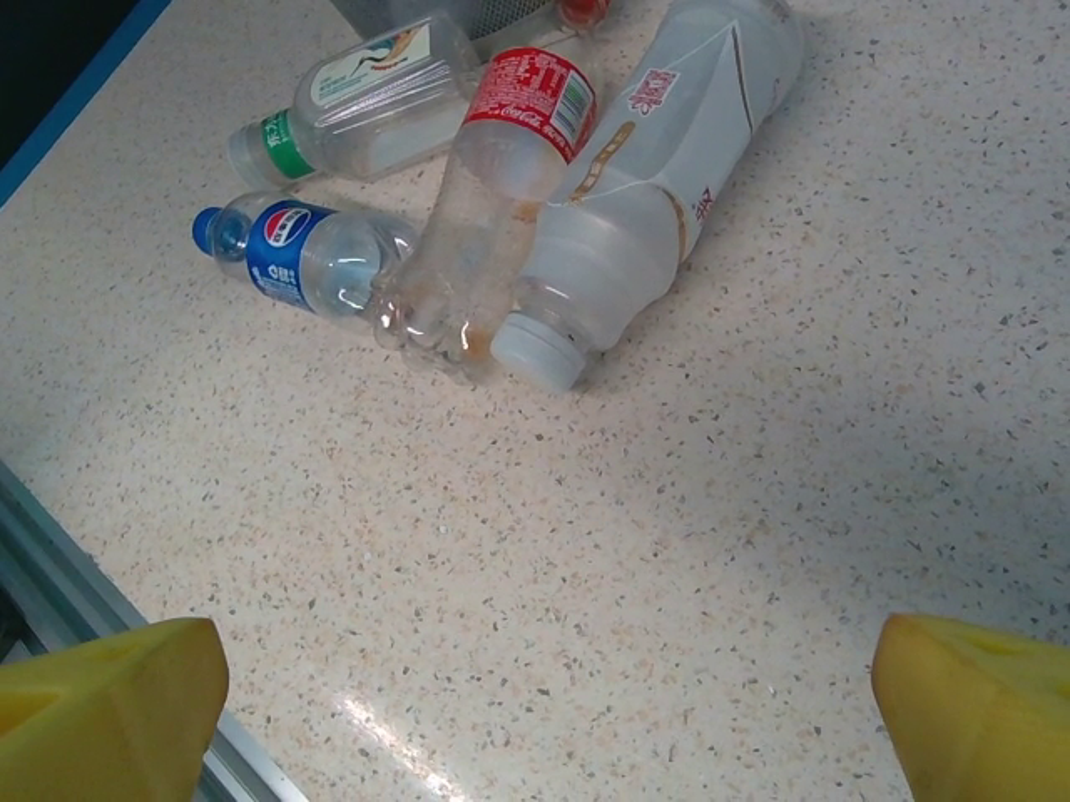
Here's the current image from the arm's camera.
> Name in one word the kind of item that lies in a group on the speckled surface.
Bottles
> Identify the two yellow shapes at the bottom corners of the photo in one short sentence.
They are the gripper's fingers.
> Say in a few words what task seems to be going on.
Clearing up empty bottles
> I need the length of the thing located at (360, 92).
0.166 m
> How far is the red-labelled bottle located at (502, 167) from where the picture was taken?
0.315 m
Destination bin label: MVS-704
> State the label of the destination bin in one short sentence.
The destination bin is labelled MVS-704.
